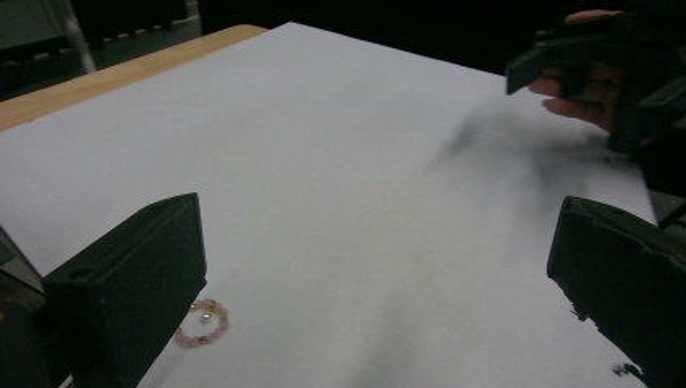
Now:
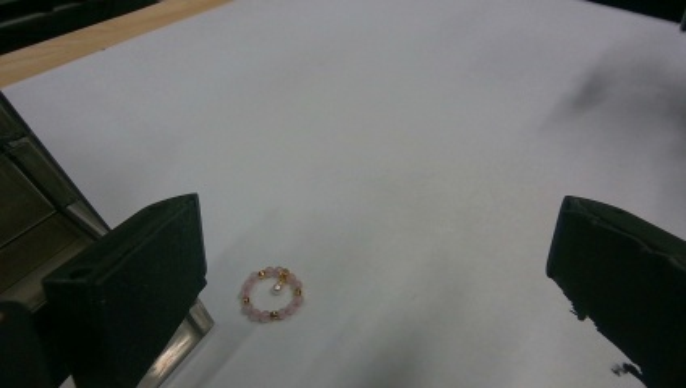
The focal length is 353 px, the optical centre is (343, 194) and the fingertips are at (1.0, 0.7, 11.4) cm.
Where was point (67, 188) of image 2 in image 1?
[6, 245]
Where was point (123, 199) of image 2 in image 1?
[57, 255]
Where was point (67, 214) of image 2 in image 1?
[5, 271]
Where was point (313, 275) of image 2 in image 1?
[239, 303]
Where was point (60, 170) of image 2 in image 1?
[2, 229]
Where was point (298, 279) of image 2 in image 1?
[224, 307]
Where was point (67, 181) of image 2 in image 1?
[7, 239]
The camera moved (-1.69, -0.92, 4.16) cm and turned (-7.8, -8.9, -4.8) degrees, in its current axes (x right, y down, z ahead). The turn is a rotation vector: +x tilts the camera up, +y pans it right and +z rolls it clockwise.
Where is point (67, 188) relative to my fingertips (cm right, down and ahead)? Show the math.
In image 1: (6, 245)
Lens distortion: small
Corrected for the turn = (6, 245) rotated by (7.8, 8.9, 4.8) degrees = (98, 171)
Disparity in x = 98 − 67 = 31 px
Pixels from centre = 98 − 343 = -245 px
Depth = (focal length × move right − pixels from centre × move ahead) ÷ disparity = (353 × (-1.69) − (-245) × 4.16) ÷ 31 = (-596.57 − (-1019.2)) ÷ 31 = 422.63 ÷ 31 = 13.6 cm
Right of the camera ≈ -10.8 cm
Down from the camera ≈ -0.2 cm
Offset = (right, down, depth) − fingertips = (-10.8, -0.2, 13.6) − (1.0, 0.7, 11.4) = (-11.8, -0.9, 2.2) cm
Is that point where the fingertips would close? no
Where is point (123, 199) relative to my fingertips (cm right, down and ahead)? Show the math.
In image 1: (57, 255)
Lens distortion: small, but there's too little parallax to triangulate reliably
Estimated depth ≈ 19.0 cm
Right of the camera = (x − centre x) × depth ÷ focal length = (123 − 343) × 19.0 ÷ 353 = -11.8 cm
Down from the camera = (y − centre y) × depth ÷ focal length = (199 − 194) × 19.0 ÷ 353 = 0.3 cm
Offset = (right, down, depth) − fingertips = (-11.8, 0.3, 19.0) − (1.0, 0.7, 11.4) = (-12.8, -0.4, 7.6) cm
Is that point where the fingertips would close? no
